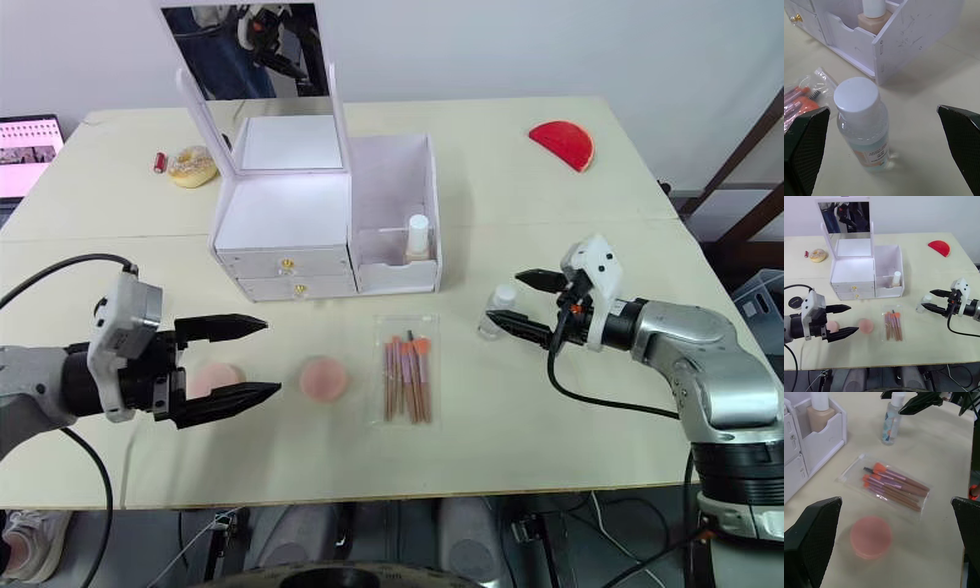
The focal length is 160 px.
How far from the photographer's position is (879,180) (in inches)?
5.62

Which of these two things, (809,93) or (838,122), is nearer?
(838,122)

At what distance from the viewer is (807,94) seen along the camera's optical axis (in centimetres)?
20.3

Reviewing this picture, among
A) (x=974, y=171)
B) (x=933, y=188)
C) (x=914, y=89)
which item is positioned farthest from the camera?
(x=914, y=89)

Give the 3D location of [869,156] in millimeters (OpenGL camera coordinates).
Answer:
(-9, -41, -113)

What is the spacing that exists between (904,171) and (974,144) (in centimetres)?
9.1

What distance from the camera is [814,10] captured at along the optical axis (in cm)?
20.9

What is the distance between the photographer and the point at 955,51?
23.5 centimetres

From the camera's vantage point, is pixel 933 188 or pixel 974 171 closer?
pixel 974 171

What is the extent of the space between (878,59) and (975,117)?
0.123 m

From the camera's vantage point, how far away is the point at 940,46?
247 mm

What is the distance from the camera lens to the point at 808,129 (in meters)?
0.067

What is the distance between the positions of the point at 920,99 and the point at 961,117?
0.113 meters

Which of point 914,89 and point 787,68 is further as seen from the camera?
point 787,68

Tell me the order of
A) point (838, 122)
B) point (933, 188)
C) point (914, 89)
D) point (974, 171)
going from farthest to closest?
point (914, 89) > point (933, 188) > point (838, 122) > point (974, 171)

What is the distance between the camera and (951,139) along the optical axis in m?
0.091

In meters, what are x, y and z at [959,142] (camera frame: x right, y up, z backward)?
(0.038, -0.022, -0.082)

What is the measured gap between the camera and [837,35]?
0.709 ft

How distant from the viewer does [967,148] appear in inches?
2.99

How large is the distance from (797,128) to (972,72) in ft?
0.708

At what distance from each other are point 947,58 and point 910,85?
0.074 metres

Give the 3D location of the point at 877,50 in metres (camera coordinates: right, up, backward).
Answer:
(-0.005, 0.050, -0.166)

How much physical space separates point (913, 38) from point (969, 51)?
9.0cm
